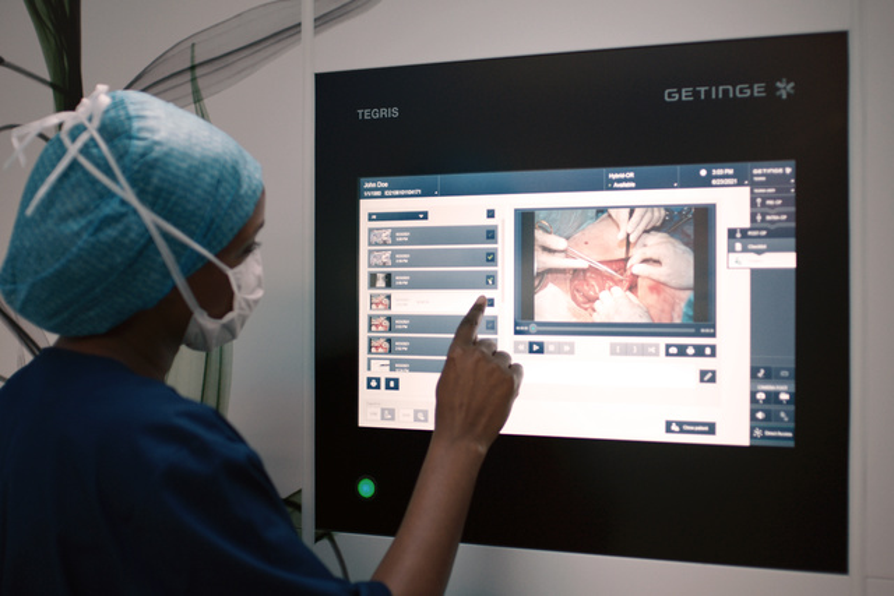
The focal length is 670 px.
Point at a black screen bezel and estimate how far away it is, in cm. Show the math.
Pixel: (604, 137)
Opposite edges: (474, 62), (750, 564)
Apparent size = √((750 - 474)² + (564 - 62)²) = 573 px
Actual size ≈ 68.5 cm
Distance from the camera = focal length · actual size / apparent size = 670 · 68.5 / 573 = 80.1 cm
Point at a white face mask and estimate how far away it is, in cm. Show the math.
Pixel: (236, 317)
Opposite edges: (196, 349), (260, 251)
Apparent size = √((260 - 196)² + (349 - 251)²) = 117 px
Actual size ≈ 11.6 cm
Distance from the camera = focal length · actual size / apparent size = 670 · 11.6 / 117 = 66.4 cm
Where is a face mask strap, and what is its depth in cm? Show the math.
Pixel: (108, 183)
Opposite edges: (49, 116), (233, 289)
Apparent size = √((233 - 49)² + (289 - 116)²) = 253 px
Actual size ≈ 21.6 cm
Distance from the camera = focal length · actual size / apparent size = 670 · 21.6 / 253 = 57.2 cm
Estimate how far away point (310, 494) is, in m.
0.890
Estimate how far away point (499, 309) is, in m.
0.838
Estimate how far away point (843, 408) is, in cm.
75.2
